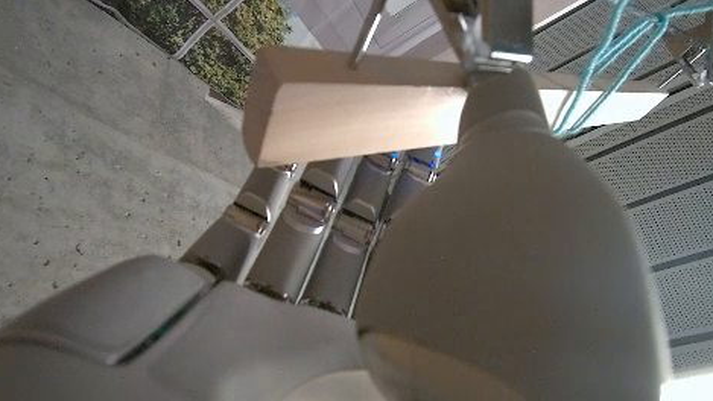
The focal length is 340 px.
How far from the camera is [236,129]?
82.5 cm

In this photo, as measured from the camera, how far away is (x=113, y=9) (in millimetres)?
553

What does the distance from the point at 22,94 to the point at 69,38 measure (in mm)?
132

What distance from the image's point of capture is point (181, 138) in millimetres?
676

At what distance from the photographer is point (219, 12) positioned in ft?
1.952

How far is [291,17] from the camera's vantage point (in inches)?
24.76

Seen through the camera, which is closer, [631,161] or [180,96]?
[180,96]

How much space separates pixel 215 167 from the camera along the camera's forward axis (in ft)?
2.390

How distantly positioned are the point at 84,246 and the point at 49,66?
0.262 metres

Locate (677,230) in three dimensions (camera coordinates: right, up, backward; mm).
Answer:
(1065, -95, -1135)

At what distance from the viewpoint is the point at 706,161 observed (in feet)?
3.702

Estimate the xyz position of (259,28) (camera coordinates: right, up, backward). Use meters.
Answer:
(-0.179, 0.289, -0.631)

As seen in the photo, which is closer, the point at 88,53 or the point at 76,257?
the point at 76,257

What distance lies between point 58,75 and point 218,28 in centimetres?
25.3

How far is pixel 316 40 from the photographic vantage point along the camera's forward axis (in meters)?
0.673

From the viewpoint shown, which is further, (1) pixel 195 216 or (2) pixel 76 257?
(1) pixel 195 216

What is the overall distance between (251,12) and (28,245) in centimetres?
46.6
